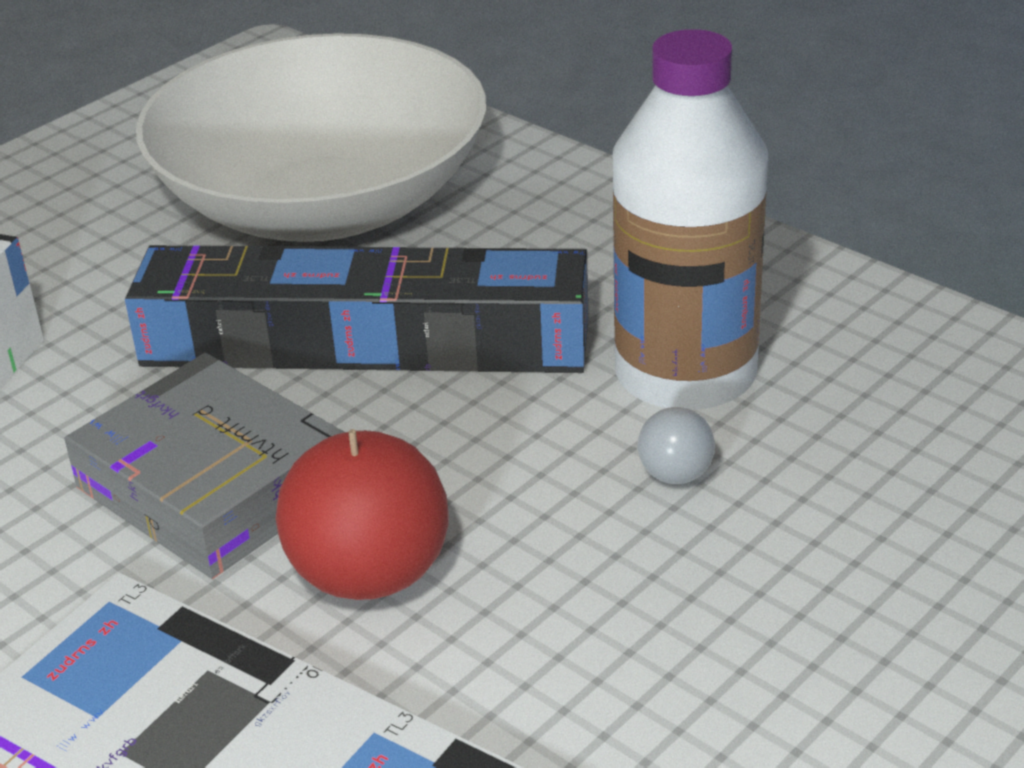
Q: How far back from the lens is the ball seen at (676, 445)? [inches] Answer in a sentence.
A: The depth is 26.6 inches.
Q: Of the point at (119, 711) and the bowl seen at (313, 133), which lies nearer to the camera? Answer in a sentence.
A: It's the point at (119, 711).
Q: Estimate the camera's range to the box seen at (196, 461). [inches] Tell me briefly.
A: Roughly 26.6 inches from the viewpoint.
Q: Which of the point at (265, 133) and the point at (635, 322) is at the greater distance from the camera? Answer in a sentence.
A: The point at (265, 133) is deeper.
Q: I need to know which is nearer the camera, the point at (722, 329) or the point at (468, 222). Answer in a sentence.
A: The nearer one is the point at (722, 329).
